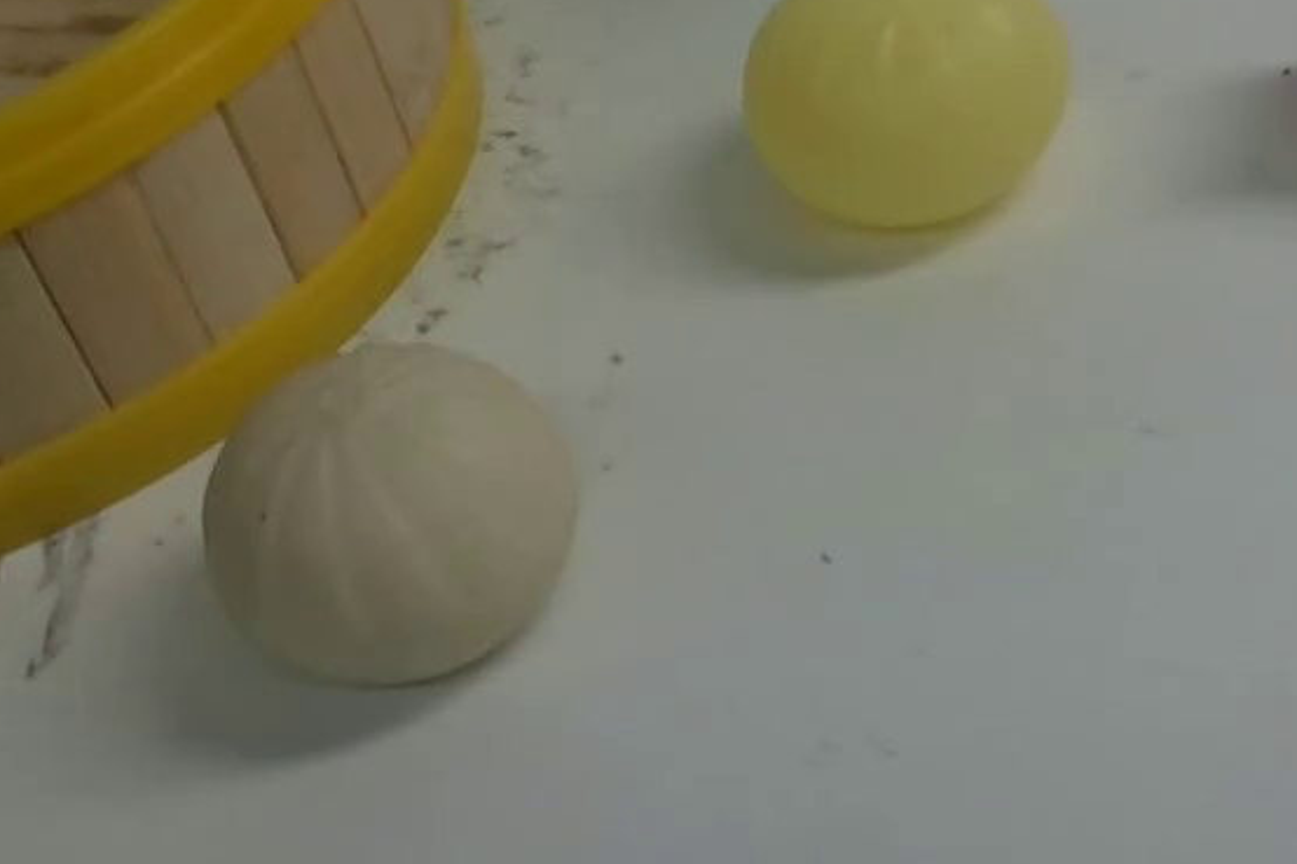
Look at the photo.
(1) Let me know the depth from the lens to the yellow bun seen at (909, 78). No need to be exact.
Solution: That's 34 cm.
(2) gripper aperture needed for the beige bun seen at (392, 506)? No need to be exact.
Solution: It measures about 5 cm.
